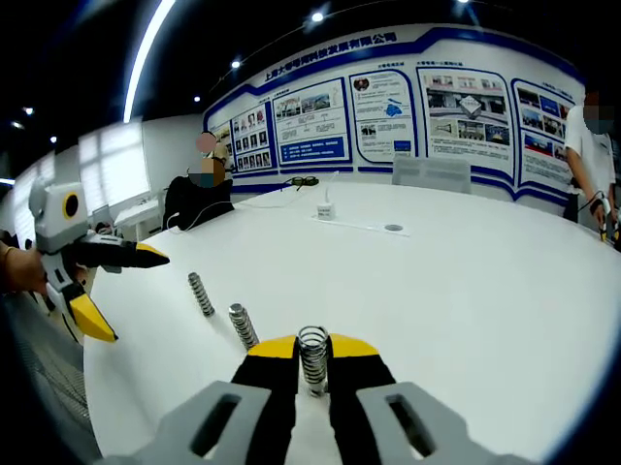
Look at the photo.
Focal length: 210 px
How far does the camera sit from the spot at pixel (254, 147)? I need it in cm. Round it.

Approximately 306 cm

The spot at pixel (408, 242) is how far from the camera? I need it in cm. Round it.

Approximately 35 cm

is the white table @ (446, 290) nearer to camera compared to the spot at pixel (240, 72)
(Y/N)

Y

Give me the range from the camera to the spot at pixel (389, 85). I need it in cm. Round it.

Approximately 155 cm

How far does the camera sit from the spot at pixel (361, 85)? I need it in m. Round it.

Approximately 1.71 m

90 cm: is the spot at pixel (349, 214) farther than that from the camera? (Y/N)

N

